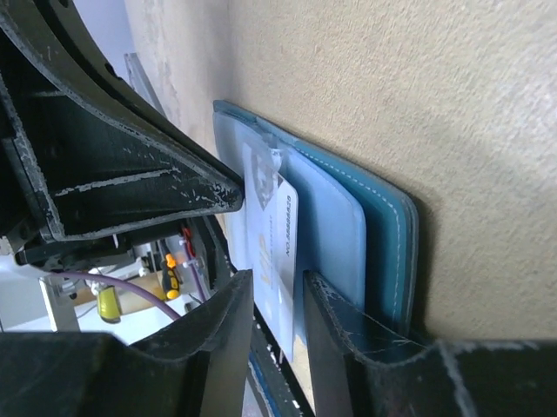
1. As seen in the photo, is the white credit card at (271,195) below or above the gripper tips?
Above
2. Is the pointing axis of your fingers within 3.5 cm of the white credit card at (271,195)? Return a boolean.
True
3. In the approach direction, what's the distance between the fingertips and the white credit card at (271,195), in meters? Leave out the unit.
0.023
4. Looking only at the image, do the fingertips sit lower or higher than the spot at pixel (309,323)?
Higher
